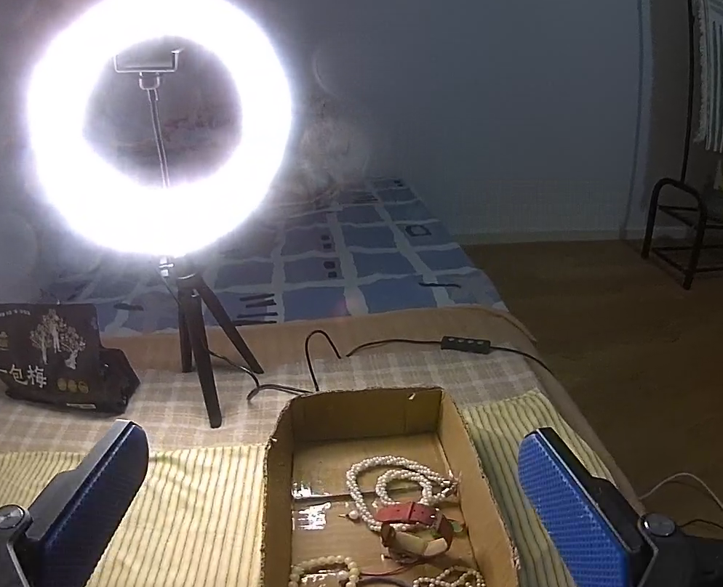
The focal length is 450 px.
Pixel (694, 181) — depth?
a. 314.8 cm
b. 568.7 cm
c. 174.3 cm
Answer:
c.
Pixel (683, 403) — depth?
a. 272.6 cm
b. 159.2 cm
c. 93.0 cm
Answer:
c.
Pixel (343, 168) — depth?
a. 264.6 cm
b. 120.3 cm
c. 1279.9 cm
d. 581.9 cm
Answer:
b.
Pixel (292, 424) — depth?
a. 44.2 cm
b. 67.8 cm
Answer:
a.
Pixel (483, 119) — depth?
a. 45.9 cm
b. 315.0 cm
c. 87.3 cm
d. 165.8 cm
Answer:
d.
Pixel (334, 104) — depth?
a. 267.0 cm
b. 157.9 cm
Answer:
b.
